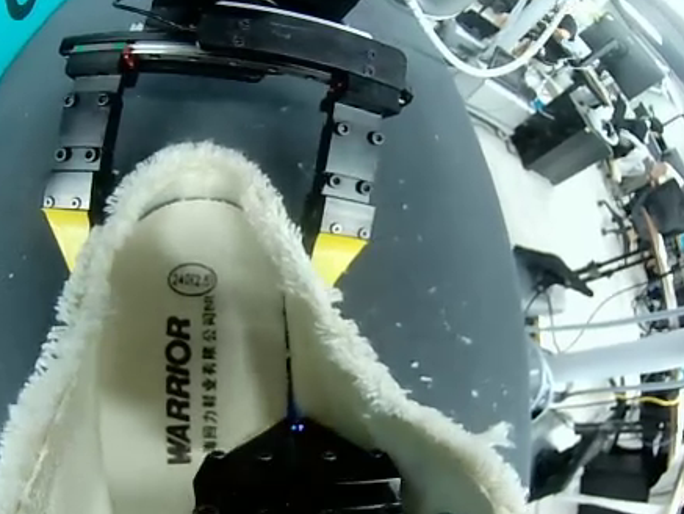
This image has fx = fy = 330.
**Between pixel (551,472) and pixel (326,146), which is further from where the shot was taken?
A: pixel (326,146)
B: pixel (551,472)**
B

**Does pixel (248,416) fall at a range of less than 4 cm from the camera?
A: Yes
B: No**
B

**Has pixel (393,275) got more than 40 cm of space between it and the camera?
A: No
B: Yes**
A

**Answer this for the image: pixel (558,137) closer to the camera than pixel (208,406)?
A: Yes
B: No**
B

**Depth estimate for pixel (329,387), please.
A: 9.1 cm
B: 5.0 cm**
A

